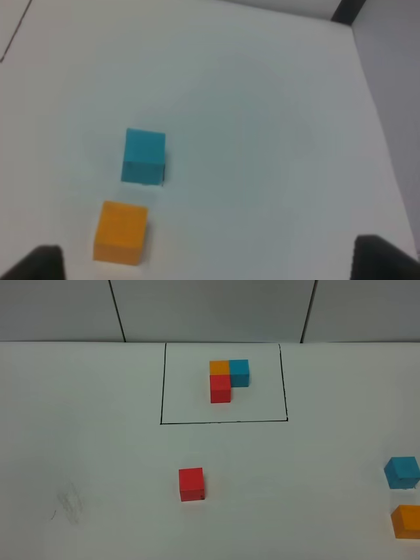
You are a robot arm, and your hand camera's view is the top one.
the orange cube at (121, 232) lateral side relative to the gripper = left
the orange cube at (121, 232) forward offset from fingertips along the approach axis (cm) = 22.1
